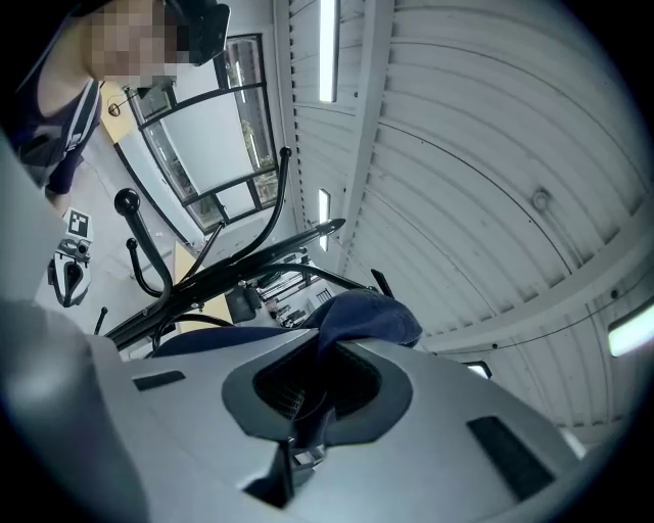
Query: In this picture, how far from the camera is the surface at (379,243)? (Unit: m) No need to be exact. Return JSON.
Result: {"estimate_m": 1.9}
Query: Is it the case that the surface at (249,162) is closer to the camera than the surface at (366,163)? Return JSON.
Result: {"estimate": false}
Query: Compute the depth of the surface at (414,232) in camera coordinates. (Unit: m) No need to be exact. Return JSON.
Result: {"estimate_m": 1.4}
Query: Guess how far the surface at (285,234) is from the lens. (Unit: m) No need to be exact. Return JSON.
Result: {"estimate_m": 4.4}
Query: How much more distant than the surface at (306,147) is the surface at (295,199)? (Unit: m) No need to be exact. Return JSON.
Result: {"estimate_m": 1.2}
Query: how far is the surface at (366,163) from the surface at (414,232) in real life
(Unit: m) No need to be exact. Return JSON.
Result: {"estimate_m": 0.8}
